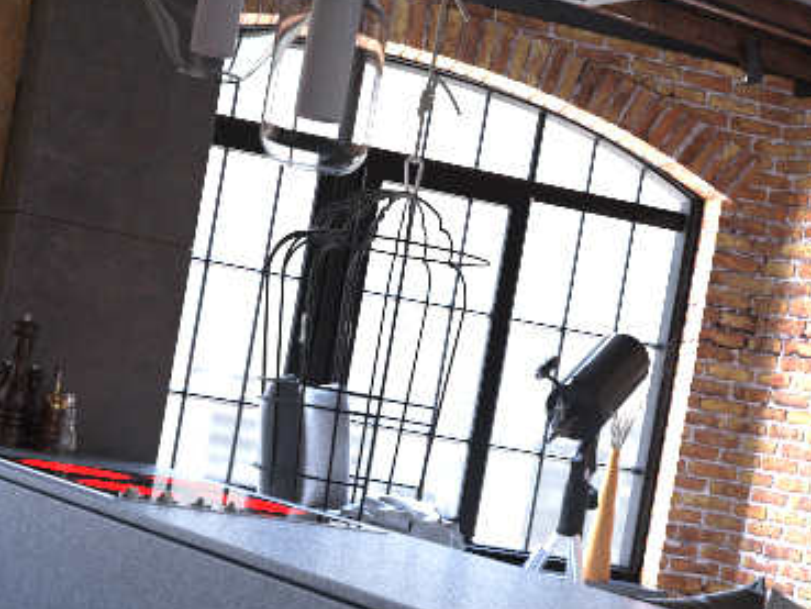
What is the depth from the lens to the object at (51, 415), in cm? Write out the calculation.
Edge pixels: (63, 368), (42, 450)
Actual span parallel to the image plane ≈ 18.1 cm
Span in pixels = √((63 - 42)² + (450 - 368)²) = 85 px
Focal length ≈ 1950 px
Distance from the camera = focal length · actual span / span in pixels = 1950 · 18.1 / 85 = 415.2 cm
